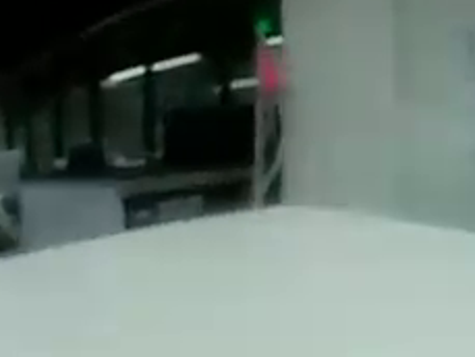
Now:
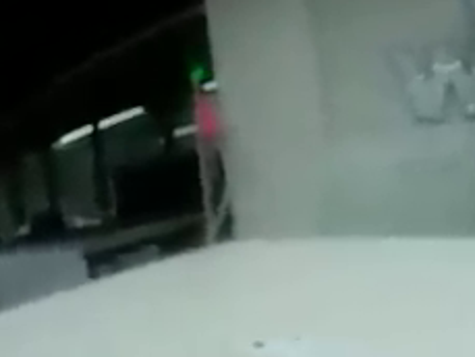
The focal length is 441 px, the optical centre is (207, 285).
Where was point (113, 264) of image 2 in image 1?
[152, 211]
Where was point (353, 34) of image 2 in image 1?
[436, 8]
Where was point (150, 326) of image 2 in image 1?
[205, 316]
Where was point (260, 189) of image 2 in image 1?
[317, 154]
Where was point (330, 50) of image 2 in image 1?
[410, 21]
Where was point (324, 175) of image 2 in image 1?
[387, 149]
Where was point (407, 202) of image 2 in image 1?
[470, 193]
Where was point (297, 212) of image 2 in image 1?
[353, 184]
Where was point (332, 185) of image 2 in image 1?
[395, 162]
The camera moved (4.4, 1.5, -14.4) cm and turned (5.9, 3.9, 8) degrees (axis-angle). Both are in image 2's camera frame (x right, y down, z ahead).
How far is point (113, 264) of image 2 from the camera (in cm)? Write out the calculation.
Match in image 1: (152, 211)
Lens distortion: small
Corrected for the turn = (152, 211) rotated by (-5.9, -3.9, -8) degrees = (115, 267)
Parallax in y = 267 − 264 = 3 px, too small to triangulate
Estimated depth ≈ 221.0 cm
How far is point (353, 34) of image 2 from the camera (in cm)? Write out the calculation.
Match in image 1: (436, 8)
Lens distortion: too large to triangulate
Estimated depth ≈ 208.6 cm
